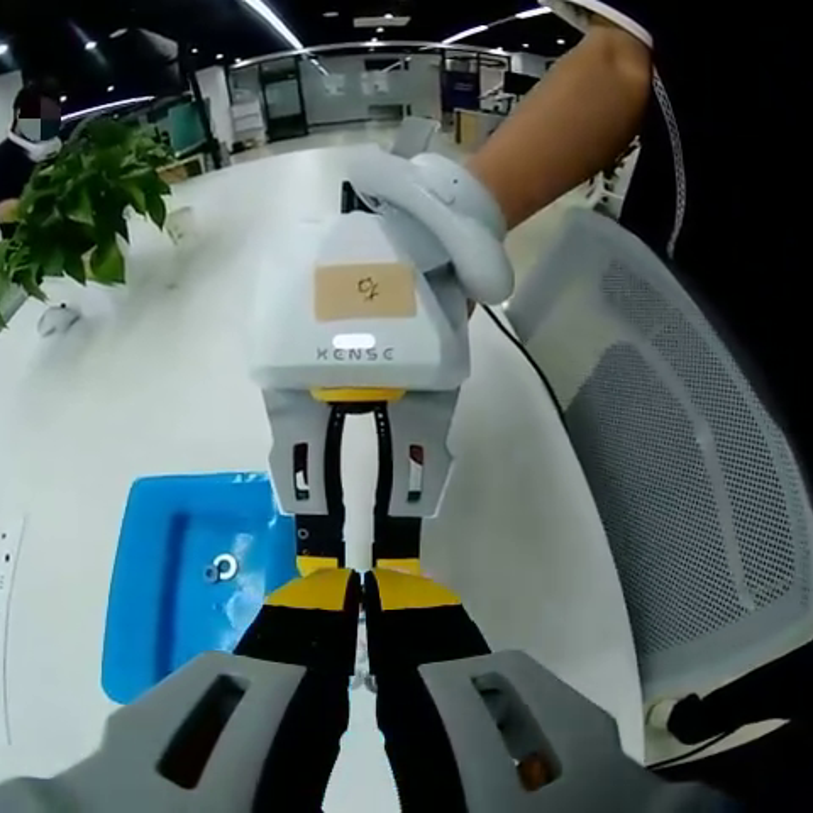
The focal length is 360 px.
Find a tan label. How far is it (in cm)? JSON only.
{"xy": [361, 288], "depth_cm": 8.9}
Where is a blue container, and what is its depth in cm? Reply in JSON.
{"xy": [170, 613], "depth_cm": 20.7}
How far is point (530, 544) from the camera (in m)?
0.23
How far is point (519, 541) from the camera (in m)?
0.23
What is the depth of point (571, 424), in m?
0.32
